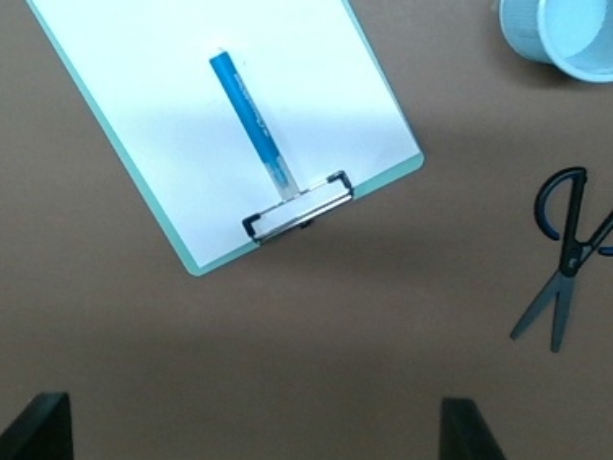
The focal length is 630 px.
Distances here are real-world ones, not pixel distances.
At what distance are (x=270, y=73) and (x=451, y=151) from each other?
15.8cm

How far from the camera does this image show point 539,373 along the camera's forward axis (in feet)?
1.85

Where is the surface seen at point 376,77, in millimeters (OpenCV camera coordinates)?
(55, -121, 490)

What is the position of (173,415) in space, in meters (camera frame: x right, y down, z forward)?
(-0.123, 0.170, 0.590)

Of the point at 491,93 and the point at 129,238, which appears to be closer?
the point at 491,93

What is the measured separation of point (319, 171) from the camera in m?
0.51

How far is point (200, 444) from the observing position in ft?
1.97

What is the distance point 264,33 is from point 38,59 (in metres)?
0.18

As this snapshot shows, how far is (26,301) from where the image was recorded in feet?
1.84

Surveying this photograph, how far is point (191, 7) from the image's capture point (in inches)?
18.83

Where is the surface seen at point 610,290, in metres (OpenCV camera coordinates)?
(0.259, 0.051, 0.540)

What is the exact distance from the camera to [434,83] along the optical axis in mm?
492

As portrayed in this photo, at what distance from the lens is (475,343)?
0.56 m

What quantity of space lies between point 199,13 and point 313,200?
17.4 cm

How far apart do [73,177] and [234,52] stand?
173 millimetres

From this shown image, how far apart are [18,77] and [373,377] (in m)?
0.40

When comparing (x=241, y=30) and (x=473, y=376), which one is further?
(x=473, y=376)

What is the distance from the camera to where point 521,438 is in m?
0.58

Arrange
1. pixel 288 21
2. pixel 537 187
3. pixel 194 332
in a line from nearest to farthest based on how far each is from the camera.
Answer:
pixel 288 21 → pixel 537 187 → pixel 194 332

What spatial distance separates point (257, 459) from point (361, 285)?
198 millimetres

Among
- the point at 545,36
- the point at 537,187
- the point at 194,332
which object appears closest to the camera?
the point at 545,36

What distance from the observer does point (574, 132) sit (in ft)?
1.64

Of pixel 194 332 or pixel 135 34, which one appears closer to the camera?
pixel 135 34
